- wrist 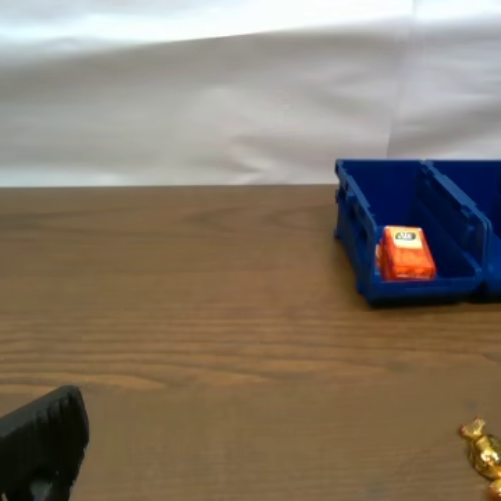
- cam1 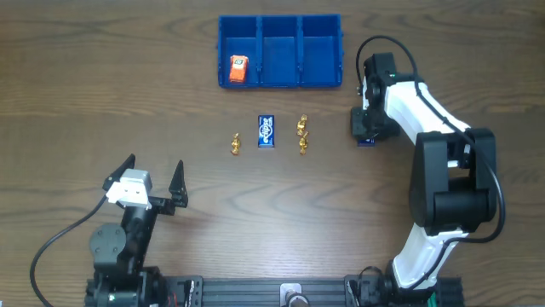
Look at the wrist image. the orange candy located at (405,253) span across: 0.046 m
